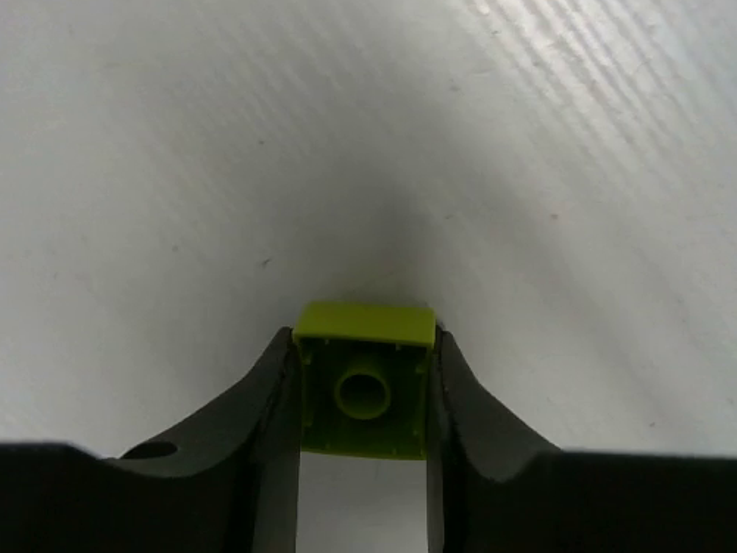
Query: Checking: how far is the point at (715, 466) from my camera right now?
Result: The range from the camera to the point at (715, 466) is 1.3 inches.
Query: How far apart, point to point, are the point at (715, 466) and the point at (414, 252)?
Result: A string stretched from the point at (715, 466) to the point at (414, 252) would measure 4.4 inches.
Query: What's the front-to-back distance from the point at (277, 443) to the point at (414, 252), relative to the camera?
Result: Depth-wise, the point at (414, 252) exceeds the point at (277, 443) by 1.9 inches.
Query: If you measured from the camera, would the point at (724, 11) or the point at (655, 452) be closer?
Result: Between the point at (724, 11) and the point at (655, 452), the one more in the foreground is the point at (724, 11).
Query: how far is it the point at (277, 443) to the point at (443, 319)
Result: The straight-line distance between the point at (277, 443) and the point at (443, 319) is 2.6 inches.
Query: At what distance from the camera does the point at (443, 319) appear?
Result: The point at (443, 319) appears at a camera distance of 5.8 inches.
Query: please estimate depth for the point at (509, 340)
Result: The point at (509, 340) appears at a camera distance of 5.8 inches.
